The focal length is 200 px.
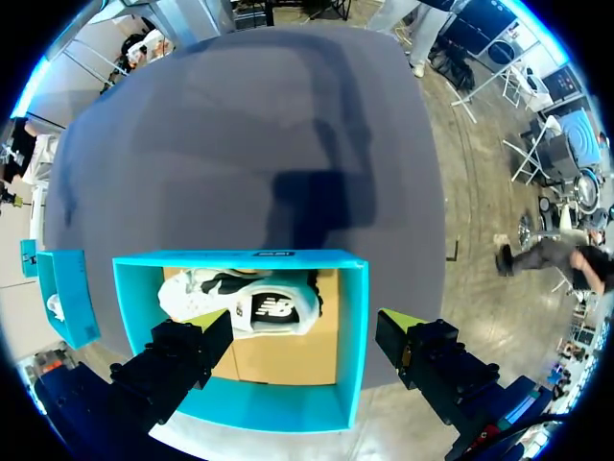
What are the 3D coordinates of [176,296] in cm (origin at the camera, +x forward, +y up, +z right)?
(26.6, -9.8, -20.7)

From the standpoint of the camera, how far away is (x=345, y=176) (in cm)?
35.3

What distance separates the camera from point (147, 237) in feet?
1.140

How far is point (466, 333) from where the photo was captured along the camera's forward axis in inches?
46.24

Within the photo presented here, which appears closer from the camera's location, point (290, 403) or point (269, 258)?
point (269, 258)

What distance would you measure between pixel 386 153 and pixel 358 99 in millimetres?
136

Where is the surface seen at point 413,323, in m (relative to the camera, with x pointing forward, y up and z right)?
(0.087, -0.045, 0.056)

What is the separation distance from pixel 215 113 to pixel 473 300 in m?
1.934

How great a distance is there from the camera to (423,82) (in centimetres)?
112.7

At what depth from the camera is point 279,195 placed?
1.153ft

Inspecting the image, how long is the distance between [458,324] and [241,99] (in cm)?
187.7

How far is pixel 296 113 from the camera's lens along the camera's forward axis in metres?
0.351

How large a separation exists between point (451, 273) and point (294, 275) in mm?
1365

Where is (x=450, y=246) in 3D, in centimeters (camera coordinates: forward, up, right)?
(115.9, -8.1, 101.2)

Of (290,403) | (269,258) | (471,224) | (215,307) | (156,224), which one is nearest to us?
(269,258)

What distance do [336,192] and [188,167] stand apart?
0.299 meters

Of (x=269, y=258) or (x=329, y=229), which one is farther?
(x=329, y=229)

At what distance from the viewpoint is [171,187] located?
34.8 cm

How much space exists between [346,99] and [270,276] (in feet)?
1.243

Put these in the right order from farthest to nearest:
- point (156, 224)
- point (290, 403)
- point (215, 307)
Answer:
1. point (156, 224)
2. point (290, 403)
3. point (215, 307)

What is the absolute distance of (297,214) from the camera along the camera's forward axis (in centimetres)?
35.2

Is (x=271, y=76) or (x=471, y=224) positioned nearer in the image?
(x=271, y=76)

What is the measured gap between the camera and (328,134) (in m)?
0.352
